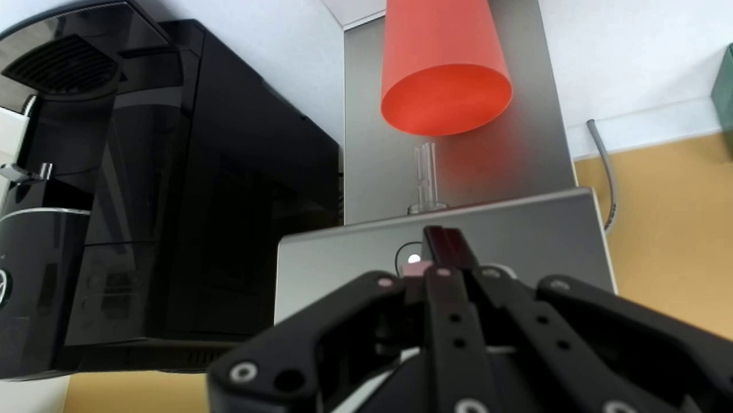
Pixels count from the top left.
**Distance from camera: which is greater, the point at [519, 120] or the black coffee machine at [251, 230]? Use a full sentence.**
Comparing the point at [519, 120] with the black coffee machine at [251, 230], the object at greater depth is the black coffee machine at [251, 230].

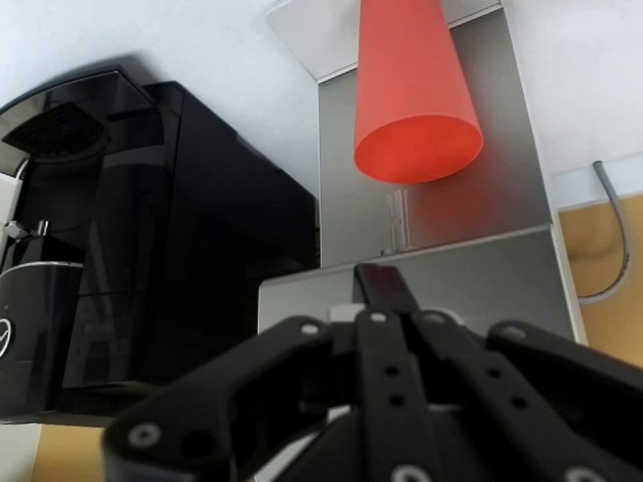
**Distance from camera: which is greater, the point at [445, 134] or the black coffee machine at [126, 268]? Use a full sentence.**
Comparing the point at [445, 134] with the black coffee machine at [126, 268], the object at greater depth is the black coffee machine at [126, 268].

